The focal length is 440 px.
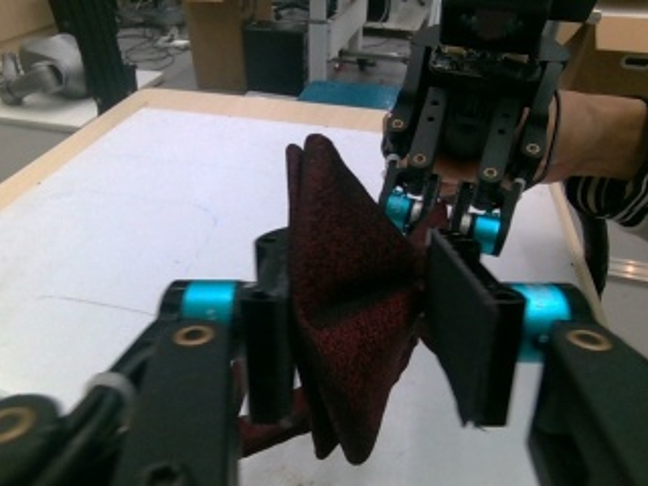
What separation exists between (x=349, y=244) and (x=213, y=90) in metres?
2.402

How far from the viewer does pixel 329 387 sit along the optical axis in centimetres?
8.3

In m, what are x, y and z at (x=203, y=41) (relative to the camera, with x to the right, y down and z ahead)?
(-0.589, -0.983, 2.132)

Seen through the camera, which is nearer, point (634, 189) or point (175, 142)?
point (634, 189)

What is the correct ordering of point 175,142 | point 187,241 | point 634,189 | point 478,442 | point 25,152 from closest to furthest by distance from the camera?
point 478,442, point 634,189, point 187,241, point 175,142, point 25,152

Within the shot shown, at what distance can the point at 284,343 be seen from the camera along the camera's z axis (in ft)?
0.260

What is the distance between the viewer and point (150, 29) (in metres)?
3.014

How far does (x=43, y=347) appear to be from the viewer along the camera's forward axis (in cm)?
28.8

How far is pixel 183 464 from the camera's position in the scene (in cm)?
4.5

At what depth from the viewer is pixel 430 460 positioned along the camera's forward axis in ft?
0.776

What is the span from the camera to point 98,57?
127.2 centimetres

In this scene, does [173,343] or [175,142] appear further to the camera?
[175,142]

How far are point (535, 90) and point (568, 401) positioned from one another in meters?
0.170

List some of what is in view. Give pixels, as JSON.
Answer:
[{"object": "bow tie", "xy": [347, 252]}]

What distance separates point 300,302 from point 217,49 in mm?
2322

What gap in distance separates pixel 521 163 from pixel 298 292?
0.468ft

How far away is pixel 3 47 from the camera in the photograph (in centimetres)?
251.3

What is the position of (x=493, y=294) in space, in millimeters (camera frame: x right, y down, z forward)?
(29, 9, 76)
